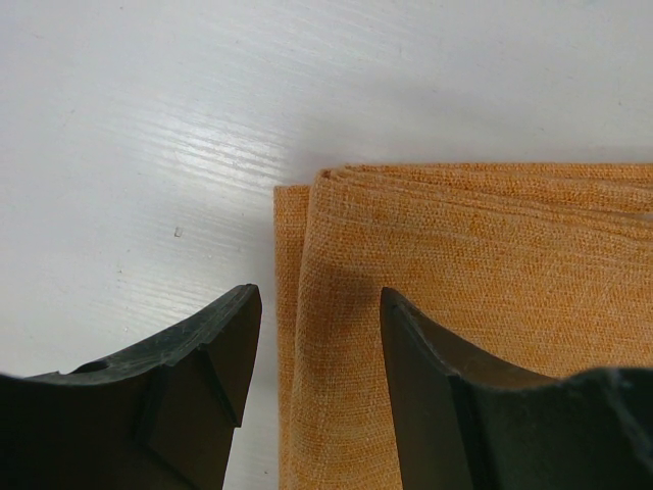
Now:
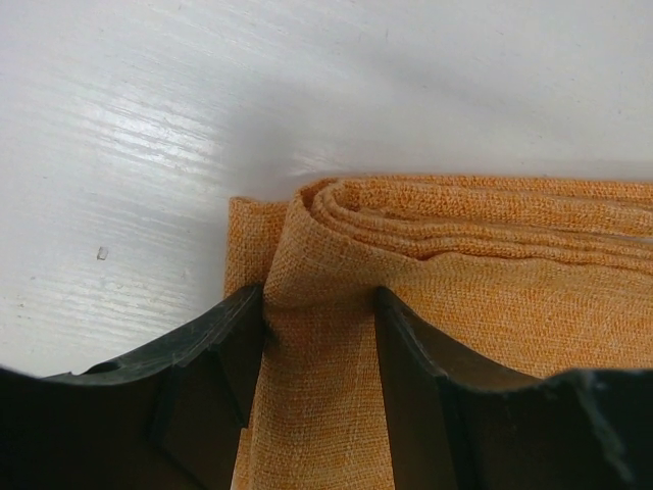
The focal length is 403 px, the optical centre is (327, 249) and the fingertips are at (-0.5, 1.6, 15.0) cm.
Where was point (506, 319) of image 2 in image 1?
[509, 293]
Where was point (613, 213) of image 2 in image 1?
[606, 191]
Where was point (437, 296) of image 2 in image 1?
[446, 276]
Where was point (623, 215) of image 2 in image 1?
[616, 192]
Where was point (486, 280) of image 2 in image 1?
[488, 258]
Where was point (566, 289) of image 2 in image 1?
[562, 261]
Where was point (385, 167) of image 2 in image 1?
[407, 159]
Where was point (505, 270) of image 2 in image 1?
[506, 248]
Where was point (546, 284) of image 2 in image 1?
[543, 258]
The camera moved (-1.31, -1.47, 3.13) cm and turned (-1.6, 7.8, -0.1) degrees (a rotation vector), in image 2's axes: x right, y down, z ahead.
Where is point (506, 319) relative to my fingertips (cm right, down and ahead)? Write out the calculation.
Match in image 1: (509, 293)
Lens distortion: small
Without the rotation = (509, 293) rotated by (1.6, -7.8, 0.1) degrees = (446, 280)
Shift in x = 446 − 506 = -60 px
Pixels from centre = 446 − 327 = 119 px
Depth = (focal length × move right − pixels from centre × move ahead) / shift = (403 × (-1.31) − 119 × 3.13) / (-60) = (-527.93 − 372.47) / (-60) = -900.4 / (-60) = 15.0 cm
Right of the camera = (x − centre x) × depth / focal length = (506 − 327) × 15.0 / 403 = 6.7 cm
Down from the camera = (y − centre y) × depth / focal length = (319 − 249) × 15.0 / 403 = 2.6 cm
Offset = (right, down, depth) − fingertips = (6.7, 2.6, 15.0) − (-0.5, 1.6, 15.0) = (7.2, 1.0, 0.0) cm
Between the fingers? no
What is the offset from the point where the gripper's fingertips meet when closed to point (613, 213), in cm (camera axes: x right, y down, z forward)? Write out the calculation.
Match in image 1: (606, 191)
Lens distortion: small
Without the rotation = (606, 191) rotated by (1.6, -7.8, 0.1) degrees = (532, 185)
Shift in x = 532 − 613 = -81 px
Pixels from centre = 532 − 327 = 205 px
Depth = (focal length × move right − pixels from centre × move ahead) / shift = (403 × (-1.31) − 205 × 3.13) / (-81) = (-527.93 − 641.65) / (-81) = -1169.58 / (-81) = 14.4 cm
Right of the camera ≈ 10.5 cm
Down from the camera ≈ -1.3 cm
Offset = (right, down, depth) − fingertips = (10.5, -1.3, 14.4) − (-0.5, 1.6, 15.0) = (11.0, -2.9, -0.6) cm
Between the fingers? no
